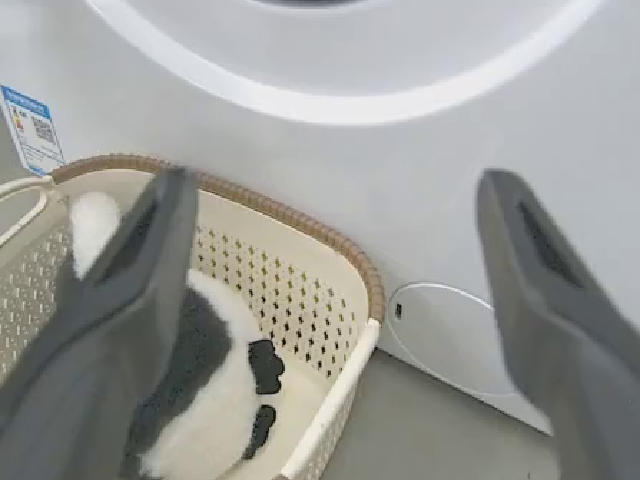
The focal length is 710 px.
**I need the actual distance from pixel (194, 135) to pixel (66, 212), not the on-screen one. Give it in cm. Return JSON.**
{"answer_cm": 12.9}

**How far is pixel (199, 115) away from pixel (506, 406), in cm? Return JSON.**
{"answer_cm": 31.9}

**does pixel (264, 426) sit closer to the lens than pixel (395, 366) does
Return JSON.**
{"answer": true}

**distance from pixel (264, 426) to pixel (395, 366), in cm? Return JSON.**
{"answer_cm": 14.3}

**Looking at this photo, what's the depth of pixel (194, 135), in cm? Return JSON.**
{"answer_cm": 53.9}

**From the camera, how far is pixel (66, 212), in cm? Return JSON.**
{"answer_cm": 57.3}

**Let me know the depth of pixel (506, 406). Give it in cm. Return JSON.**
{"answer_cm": 55.1}

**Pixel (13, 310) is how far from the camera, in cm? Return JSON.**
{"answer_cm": 56.5}

